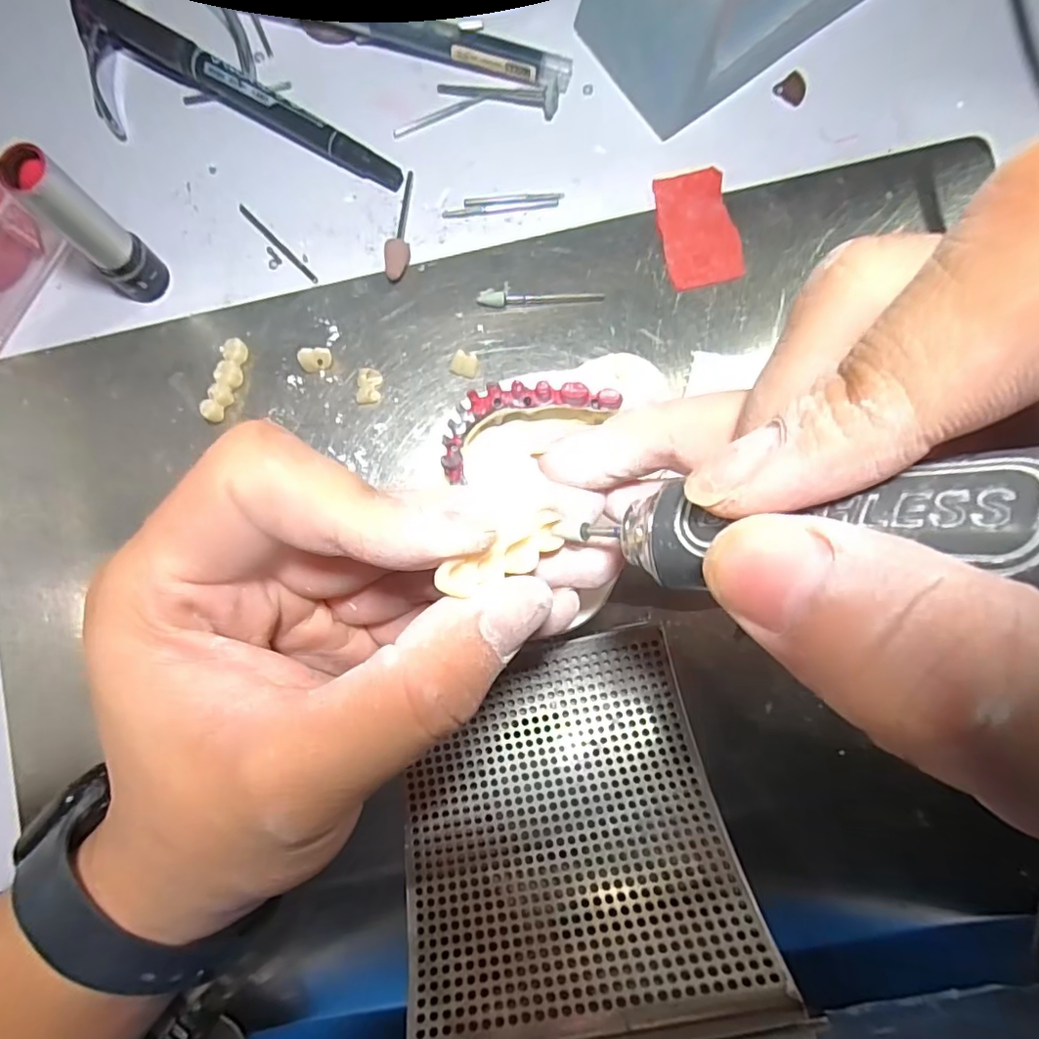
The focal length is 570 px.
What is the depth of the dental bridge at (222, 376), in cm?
21.7
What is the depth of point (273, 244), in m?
0.220
